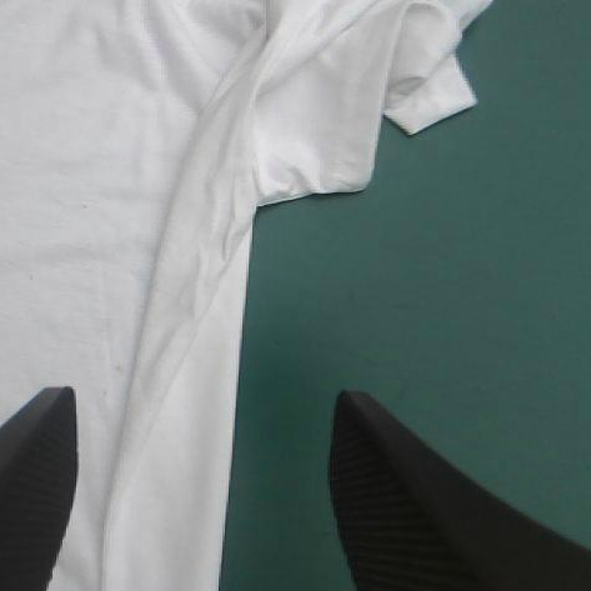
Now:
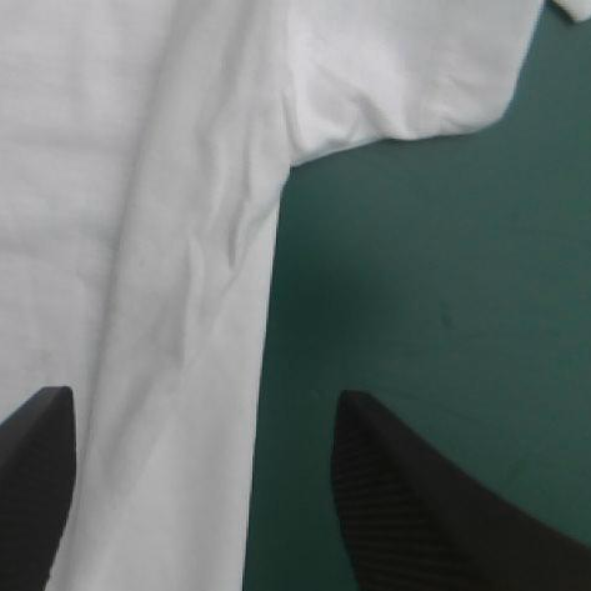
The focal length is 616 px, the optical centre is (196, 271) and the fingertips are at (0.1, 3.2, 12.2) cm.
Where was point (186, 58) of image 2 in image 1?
[200, 148]
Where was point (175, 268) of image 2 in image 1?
[191, 261]
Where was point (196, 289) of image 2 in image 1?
[203, 273]
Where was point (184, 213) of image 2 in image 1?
[196, 229]
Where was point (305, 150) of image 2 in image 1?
[264, 196]
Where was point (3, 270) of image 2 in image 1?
[86, 269]
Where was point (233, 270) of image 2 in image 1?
[224, 262]
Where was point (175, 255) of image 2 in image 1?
[191, 254]
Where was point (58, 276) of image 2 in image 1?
[119, 273]
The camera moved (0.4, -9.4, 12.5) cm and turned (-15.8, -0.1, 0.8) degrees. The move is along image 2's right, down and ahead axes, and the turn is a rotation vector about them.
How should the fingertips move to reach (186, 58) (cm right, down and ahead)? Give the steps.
Same point in image 1: (200, 148)
Lens distortion: small
Corrected for the turn = (200, 148) rotated by (15.8, 0.1, -0.8) degrees = (198, -44)
Parallax in y = -44 − 58 = -102 px
Pixels from centre = -44 − 271 = -315 px
Depth = (focal length × move down − pixels from centre × move ahead) / parallax = (616 × (-9.4) − (-315) × 12.5) / (-102) = (-5790.4 − (-3937.5)) / (-102) = -1852.9 / (-102) = 18.2 cm
Right of the camera = (x − centre x) × depth / focal length = (186 − 196) × 18.2 / 616 = -0.3 cm
Down from the camera = (y − centre y) × depth / focal length = (58 − 271) × 18.2 / 616 = -6.3 cm
Offset = (right, down, depth) − fingertips = (-0.3, -6.3, 18.2) − (0.1, 3.2, 12.2) = (-0.4, -9.5, 6.0) cm
Would the fingertips close on that exact spot? no
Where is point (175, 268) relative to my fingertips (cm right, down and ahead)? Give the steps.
Same point in image 1: (191, 261)
Lens distortion: small
Corrected for the turn = (191, 261) rotated by (15.8, 0.1, -0.8) degrees = (191, 86)
Parallax in y = 86 − 268 = -182 px
Pixels from centre = 86 − 271 = -185 px
Depth = (focal length × move down − pixels from centre × move ahead) / parallax = (616 × (-9.4) − (-185) × 12.5) / (-182) = (-5790.4 − (-2312.5)) / (-182) = -3477.9 / (-182) = 19.1 cm
Right of the camera = (x − centre x) × depth / focal length = (175 − 196) × 19.1 / 616 = -0.7 cm
Down from the camera = (y − centre y) × depth / focal length = (268 − 271) × 19.1 / 616 = -0.1 cm
Offset = (right, down, depth) − fingertips = (-0.7, -0.1, 19.1) − (0.1, 3.2, 12.2) = (-0.8, -3.3, 6.9) cm
Would the fingertips close on that exact spot? no
